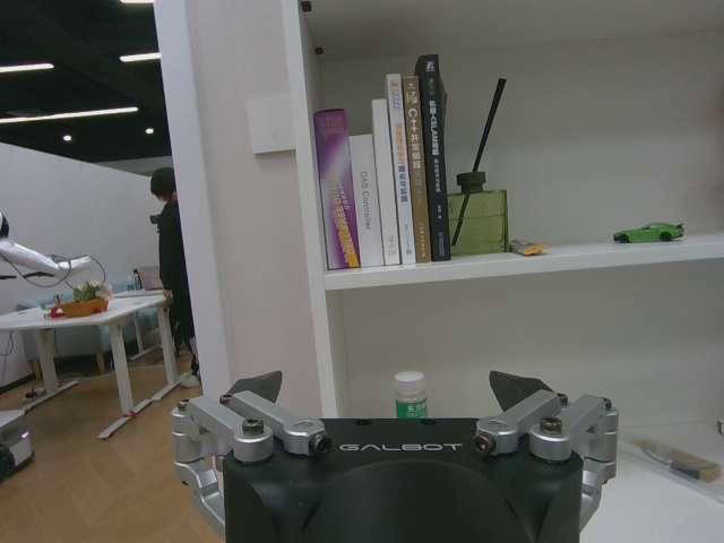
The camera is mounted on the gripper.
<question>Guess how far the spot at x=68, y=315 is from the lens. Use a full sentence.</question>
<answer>The spot at x=68, y=315 is at a depth of 282.8 centimetres.</answer>
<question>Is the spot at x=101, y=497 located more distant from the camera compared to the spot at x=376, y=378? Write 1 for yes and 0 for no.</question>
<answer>1</answer>
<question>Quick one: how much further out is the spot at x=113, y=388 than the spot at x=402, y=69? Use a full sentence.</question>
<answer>The extra depth of the spot at x=113, y=388 over the spot at x=402, y=69 is 288.0 centimetres.</answer>
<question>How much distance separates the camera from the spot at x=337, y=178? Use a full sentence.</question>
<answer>From the viewpoint of this photo, the spot at x=337, y=178 is 57.3 centimetres away.</answer>
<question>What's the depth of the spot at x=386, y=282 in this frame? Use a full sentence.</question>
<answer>From the viewpoint of this photo, the spot at x=386, y=282 is 52.9 centimetres away.</answer>
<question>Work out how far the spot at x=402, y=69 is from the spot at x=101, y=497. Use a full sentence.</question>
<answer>Between the spot at x=402, y=69 and the spot at x=101, y=497, the distance is 233.0 centimetres.</answer>
